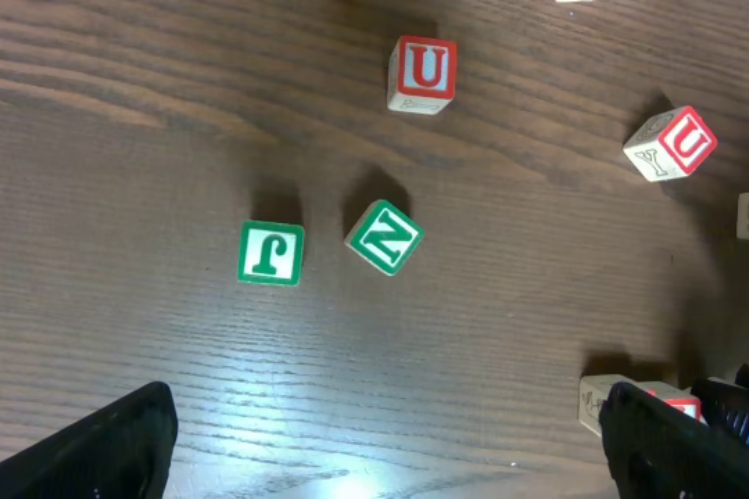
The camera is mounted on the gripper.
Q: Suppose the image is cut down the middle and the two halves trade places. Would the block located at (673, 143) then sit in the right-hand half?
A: No
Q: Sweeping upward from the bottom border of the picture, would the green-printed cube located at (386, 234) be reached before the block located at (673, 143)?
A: Yes
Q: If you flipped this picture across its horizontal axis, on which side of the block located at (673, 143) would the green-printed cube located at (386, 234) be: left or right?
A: Left
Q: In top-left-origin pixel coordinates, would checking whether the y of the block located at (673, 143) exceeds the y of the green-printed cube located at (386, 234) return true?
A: No
